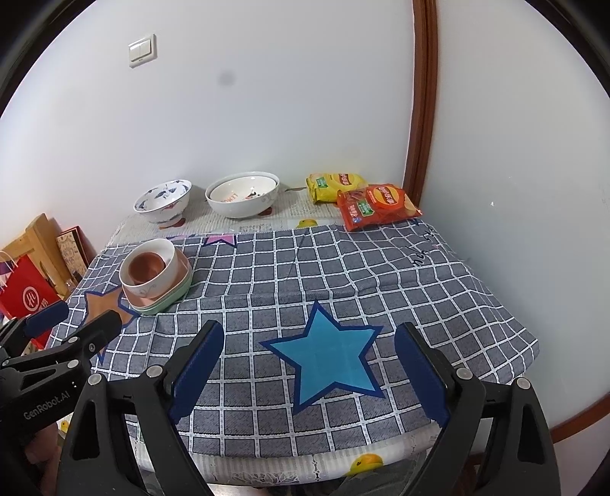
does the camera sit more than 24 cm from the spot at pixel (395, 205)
yes

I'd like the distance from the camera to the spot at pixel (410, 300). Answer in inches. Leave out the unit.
14.5

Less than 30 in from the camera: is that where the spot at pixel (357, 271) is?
yes

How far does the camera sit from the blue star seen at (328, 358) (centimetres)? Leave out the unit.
29.9

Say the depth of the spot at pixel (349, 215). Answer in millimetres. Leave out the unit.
505

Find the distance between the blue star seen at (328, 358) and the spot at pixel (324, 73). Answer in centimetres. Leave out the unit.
67.7

